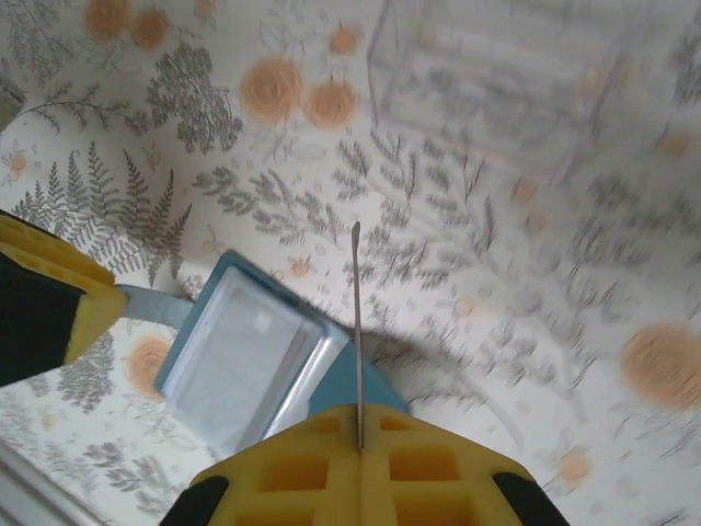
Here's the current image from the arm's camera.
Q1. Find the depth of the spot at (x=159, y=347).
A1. 28.0 cm

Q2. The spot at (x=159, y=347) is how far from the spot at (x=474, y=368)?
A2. 20.0 cm

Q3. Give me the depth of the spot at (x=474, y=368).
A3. 22.5 cm

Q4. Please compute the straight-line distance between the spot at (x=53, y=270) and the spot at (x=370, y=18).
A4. 21.1 cm

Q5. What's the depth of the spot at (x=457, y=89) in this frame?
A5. 23.0 cm

